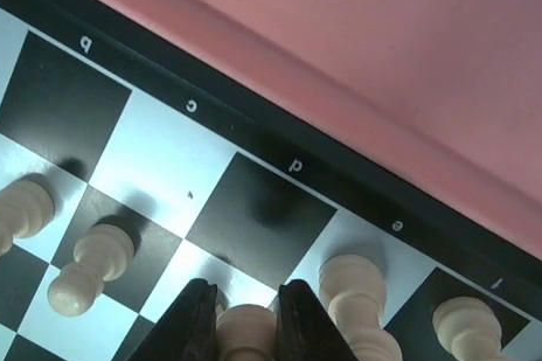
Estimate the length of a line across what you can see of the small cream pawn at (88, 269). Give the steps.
Actual size ~ 2.8 cm
Edges: (54, 307), (123, 232)
Apparent size = sqrt((123 - 54)**2 + (307 - 232)**2) = 102 px
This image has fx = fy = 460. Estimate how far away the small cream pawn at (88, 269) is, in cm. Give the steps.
Distance from the camera = focal length * actual size / apparent size = 460 * 2.8 / 102 = 12.6 cm
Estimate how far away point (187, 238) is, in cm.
13.1
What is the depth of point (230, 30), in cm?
12.3
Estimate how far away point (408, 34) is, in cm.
12.0
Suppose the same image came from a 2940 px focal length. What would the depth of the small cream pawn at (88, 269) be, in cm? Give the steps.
Distance from the camera = focal length * actual size / apparent size = 2940 * 2.8 / 102 = 80.7 cm
